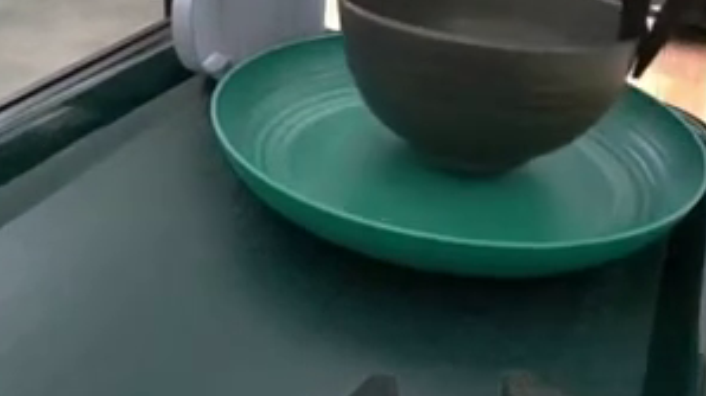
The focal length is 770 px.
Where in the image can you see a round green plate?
[406, 209]

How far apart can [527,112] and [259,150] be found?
0.138 m

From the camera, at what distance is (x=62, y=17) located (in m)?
3.038

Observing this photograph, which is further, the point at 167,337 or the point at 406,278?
the point at 406,278

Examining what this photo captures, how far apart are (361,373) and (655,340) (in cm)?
12.4

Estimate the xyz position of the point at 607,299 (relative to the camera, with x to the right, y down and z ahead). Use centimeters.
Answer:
(11.3, 4.5, 33.2)

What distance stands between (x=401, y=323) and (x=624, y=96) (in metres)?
0.222

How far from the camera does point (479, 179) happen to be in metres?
0.408

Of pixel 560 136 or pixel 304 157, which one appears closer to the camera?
pixel 560 136

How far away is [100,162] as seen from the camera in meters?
0.411

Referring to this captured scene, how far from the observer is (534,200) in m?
0.393

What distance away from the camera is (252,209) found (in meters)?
0.380

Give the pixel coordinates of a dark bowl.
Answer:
(489,67)

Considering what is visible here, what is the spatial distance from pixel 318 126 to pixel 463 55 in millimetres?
138

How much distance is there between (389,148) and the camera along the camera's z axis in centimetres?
43.6

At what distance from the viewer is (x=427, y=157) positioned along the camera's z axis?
1.298 feet

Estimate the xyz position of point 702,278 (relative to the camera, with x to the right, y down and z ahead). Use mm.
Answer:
(148, 34, 317)

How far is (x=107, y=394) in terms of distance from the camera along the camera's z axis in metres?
0.267
